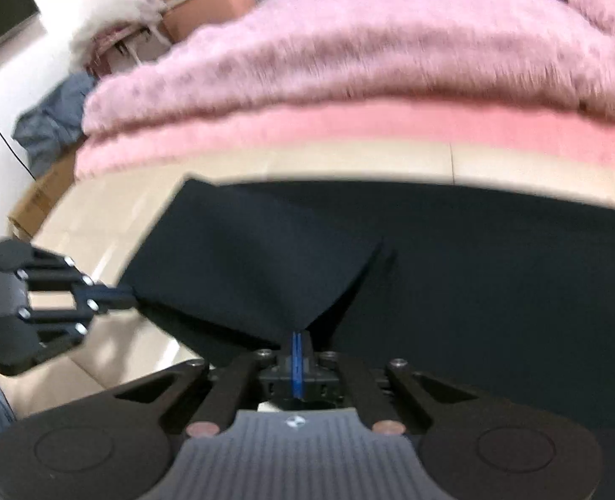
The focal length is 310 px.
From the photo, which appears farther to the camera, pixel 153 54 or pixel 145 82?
pixel 153 54

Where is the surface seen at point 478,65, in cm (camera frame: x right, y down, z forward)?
(19.9, -21.5, 28.0)

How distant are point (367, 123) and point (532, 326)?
28.0cm

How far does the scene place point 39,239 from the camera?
20.33 inches

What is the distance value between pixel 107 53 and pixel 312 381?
190.5 cm

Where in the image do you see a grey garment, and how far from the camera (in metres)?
[54,118], 0.946 metres

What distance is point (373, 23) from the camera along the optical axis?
0.318m

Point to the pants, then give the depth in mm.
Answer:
(491, 283), 184 mm

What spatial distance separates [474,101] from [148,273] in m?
0.410

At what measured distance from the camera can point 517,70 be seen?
26.1 centimetres

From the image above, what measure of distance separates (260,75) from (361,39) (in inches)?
5.92

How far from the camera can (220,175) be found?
0.379 m

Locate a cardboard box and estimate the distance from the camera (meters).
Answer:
(39,203), 0.970 meters

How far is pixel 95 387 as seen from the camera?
237mm

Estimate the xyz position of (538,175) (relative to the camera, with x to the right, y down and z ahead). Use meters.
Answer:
(0.222, -0.074, 0.237)

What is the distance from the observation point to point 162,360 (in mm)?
237

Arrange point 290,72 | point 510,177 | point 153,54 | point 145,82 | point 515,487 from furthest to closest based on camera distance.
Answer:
point 153,54, point 145,82, point 290,72, point 510,177, point 515,487

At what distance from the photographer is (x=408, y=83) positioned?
0.328 meters

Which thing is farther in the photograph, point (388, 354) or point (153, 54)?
point (153, 54)

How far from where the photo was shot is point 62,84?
38.29 inches
